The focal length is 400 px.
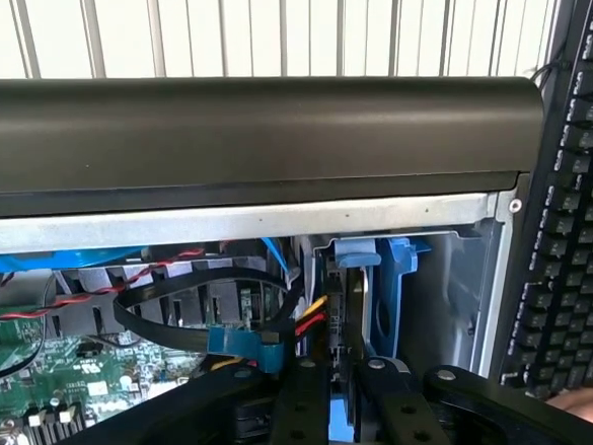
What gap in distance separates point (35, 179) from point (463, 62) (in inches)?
11.43

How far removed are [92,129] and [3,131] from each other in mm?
23

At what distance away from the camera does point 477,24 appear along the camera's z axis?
28.8 cm

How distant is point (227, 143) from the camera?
0.119 meters

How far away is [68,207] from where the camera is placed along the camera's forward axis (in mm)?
119

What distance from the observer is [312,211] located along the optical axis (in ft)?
0.427

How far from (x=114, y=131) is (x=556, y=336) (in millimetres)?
384

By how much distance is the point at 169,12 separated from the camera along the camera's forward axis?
0.851 feet

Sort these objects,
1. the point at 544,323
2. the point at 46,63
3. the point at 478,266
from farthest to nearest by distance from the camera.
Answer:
1. the point at 544,323
2. the point at 46,63
3. the point at 478,266

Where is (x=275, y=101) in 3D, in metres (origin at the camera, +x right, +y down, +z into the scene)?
(-0.006, -0.036, 0.120)

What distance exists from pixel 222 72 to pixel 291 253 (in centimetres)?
14.7

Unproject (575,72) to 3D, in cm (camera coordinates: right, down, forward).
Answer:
(20.5, -11.0, 28.7)

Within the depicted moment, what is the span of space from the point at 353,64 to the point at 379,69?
20 mm

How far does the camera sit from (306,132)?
0.121 metres

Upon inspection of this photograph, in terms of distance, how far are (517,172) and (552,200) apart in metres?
0.214

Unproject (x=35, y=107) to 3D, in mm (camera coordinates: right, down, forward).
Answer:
(-73, -32, 112)

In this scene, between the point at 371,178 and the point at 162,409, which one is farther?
the point at 371,178

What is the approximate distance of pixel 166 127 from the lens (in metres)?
0.116

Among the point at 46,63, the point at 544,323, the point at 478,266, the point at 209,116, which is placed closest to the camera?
the point at 209,116

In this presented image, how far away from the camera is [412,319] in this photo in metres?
0.229

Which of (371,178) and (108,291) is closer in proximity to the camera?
(371,178)

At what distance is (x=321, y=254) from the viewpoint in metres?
0.161

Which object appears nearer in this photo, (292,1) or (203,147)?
(203,147)
